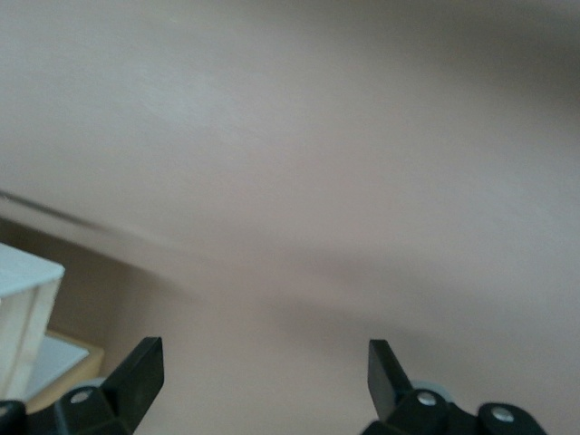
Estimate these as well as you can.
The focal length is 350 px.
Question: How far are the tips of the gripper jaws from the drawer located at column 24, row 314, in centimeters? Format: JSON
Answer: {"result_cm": 25.7}

